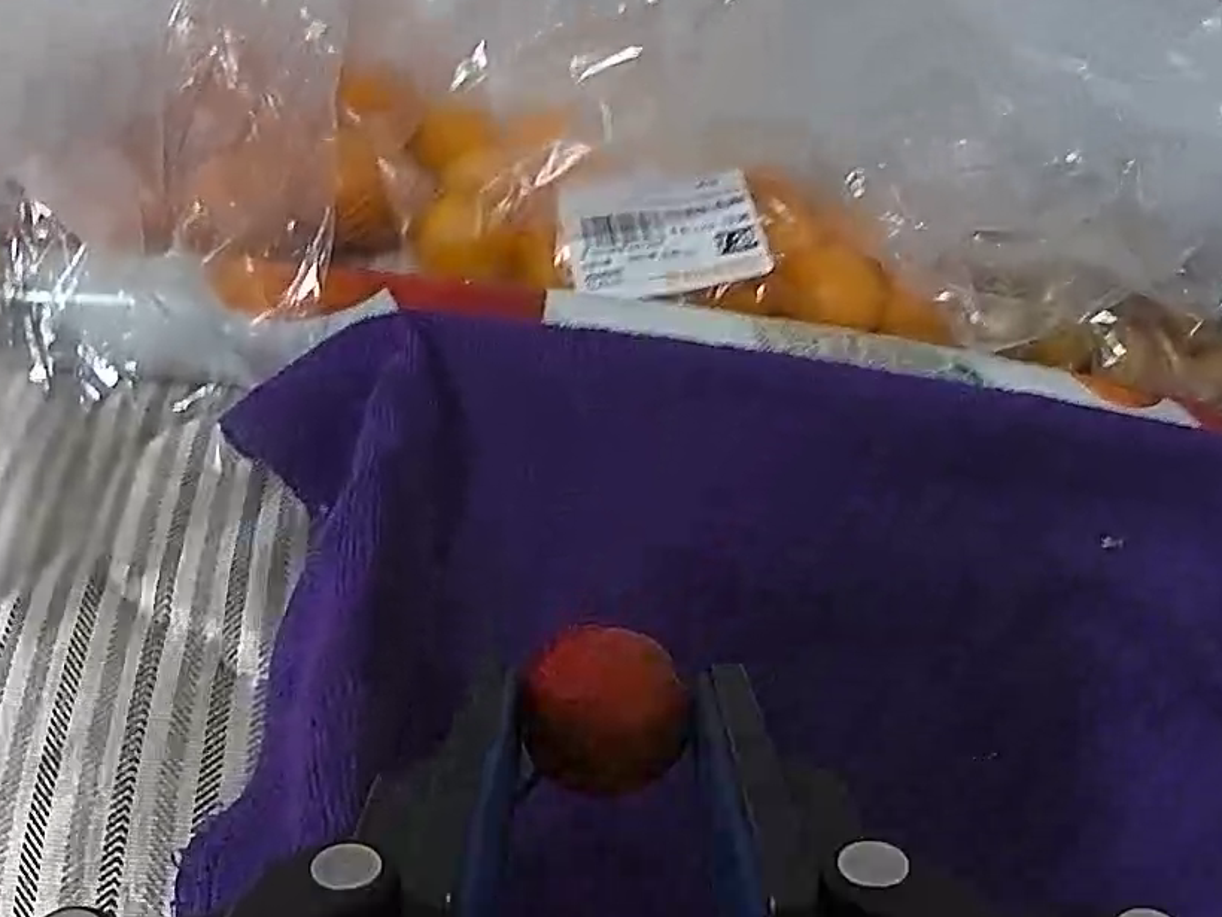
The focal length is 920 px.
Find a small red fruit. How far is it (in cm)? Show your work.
Position in the image: (605, 691)
Endpoints: (605, 626), (605, 793)
Apparent size = 793 − 626 = 167 px
Actual size ≈ 2.2 cm
Distance = focal length × actual size / apparent size = 920 × 2.2 / 167 = 12.1 cm
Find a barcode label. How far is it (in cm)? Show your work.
Position in the image: (638, 240)
Endpoints: (564, 244), (760, 228)
Apparent size = √((760 − 564)² + (244 − 228)²) = 197 px
Actual size ≈ 5.7 cm
Distance = focal length × actual size / apparent size = 920 × 5.7 / 197 = 26.6 cm
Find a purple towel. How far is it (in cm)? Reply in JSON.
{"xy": [1078, 650], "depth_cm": 20.7}
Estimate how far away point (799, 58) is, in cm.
26.5
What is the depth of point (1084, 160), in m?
0.279
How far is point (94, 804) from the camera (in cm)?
13.8
